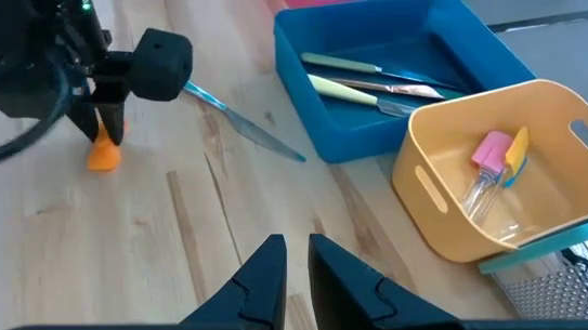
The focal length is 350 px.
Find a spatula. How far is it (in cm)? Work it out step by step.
Location: (105, 155)
Edge pixels: (92, 145), (120, 155)
Span in pixels = sqrt((120 - 92)**2 + (155 - 145)**2) = 30 px
Real span ~ 3.0 cm
Depth = focal length * real span / span in pixels = 350 * 3.0 / 30 = 35.0 cm
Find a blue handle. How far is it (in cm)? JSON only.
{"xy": [209, 99], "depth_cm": 40.5}
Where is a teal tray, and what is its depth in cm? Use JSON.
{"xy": [358, 130], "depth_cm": 32.1}
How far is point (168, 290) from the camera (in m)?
0.30
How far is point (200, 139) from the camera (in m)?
0.38
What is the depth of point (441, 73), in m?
0.47
